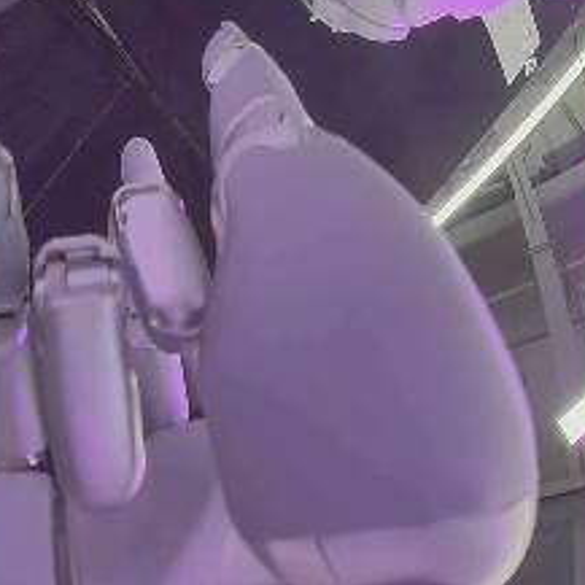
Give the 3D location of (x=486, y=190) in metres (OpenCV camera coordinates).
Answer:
(1.576, -0.595, 2.665)

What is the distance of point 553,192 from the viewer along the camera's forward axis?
2584 millimetres

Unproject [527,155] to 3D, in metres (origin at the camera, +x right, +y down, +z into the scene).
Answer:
(2.048, -0.843, 2.693)

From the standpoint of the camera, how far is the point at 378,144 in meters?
1.16

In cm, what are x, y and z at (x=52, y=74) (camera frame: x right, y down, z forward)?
(-61.8, -43.0, 72.3)

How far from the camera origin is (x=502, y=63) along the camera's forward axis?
101.2 centimetres

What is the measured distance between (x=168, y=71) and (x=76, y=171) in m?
0.39

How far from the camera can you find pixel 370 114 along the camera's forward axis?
1091 mm

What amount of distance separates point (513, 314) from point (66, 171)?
10.173 ft

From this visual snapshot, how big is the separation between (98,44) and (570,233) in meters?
3.17

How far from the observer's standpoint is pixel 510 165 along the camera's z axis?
2.45 m

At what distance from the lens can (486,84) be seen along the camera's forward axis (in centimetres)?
105.7

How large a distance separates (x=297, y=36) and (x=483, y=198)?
237.1cm

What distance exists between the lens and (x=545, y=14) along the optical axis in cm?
96.8

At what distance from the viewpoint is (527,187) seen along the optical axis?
7.741 feet

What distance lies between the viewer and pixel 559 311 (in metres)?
2.09

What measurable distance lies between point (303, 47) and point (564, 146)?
296.1 cm

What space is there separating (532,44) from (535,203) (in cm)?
159.9
